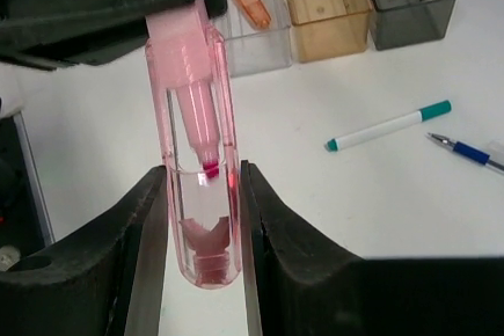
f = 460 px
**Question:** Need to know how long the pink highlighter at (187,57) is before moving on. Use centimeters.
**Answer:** Probably 9cm.

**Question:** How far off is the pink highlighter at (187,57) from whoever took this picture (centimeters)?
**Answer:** It's 15cm away.

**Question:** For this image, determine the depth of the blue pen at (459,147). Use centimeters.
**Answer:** The camera is 41cm from the blue pen at (459,147).

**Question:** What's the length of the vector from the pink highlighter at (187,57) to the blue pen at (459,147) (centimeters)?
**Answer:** approx 34cm

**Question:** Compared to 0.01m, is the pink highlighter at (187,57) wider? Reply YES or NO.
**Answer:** YES.

